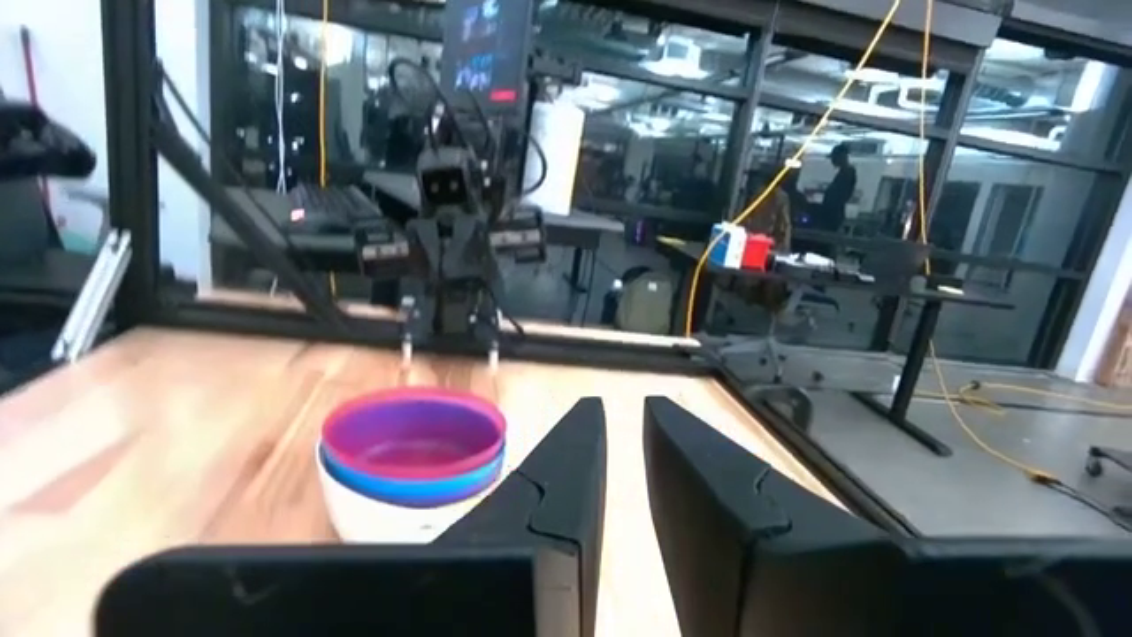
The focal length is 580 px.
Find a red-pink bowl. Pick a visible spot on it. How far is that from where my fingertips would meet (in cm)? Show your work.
Where the fingertips would meet: pixel (631, 418), depth ~ 10.9 cm
Red-pink bowl: pixel (411, 432), depth ~ 42.8 cm
Ahead = object depth - fingertip depth = 42.8 - 10.9 = 31.9 cm
Right of the fingertips ~ -13.4 cm
Down from the fingertips ~ 6.5 cm
Distance = sqrt(ahead**2 + right**2 + down**2) = sqrt(31.9**2 + (-13.4)**2 + 6.5**2) = 35.2 cm
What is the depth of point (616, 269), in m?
3.832
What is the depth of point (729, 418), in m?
0.680
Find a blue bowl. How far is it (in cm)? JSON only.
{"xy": [418, 494], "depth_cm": 32.5}
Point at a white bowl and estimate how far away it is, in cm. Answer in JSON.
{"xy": [372, 522], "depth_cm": 31.5}
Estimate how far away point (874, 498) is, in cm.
51.2
